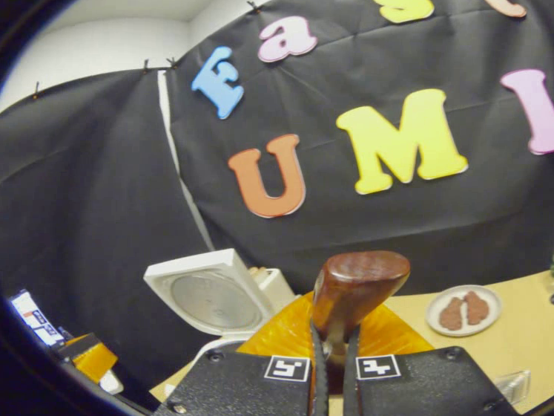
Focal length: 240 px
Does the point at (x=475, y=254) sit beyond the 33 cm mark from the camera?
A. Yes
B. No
A.

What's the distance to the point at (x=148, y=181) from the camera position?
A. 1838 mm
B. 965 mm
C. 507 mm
B.

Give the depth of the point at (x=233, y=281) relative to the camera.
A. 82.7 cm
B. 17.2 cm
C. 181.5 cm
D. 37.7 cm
D.

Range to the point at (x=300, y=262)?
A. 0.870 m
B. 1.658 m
A.

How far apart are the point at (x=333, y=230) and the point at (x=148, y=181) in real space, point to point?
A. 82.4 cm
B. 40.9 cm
A.

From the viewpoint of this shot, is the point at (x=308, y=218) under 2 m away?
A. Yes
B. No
A.

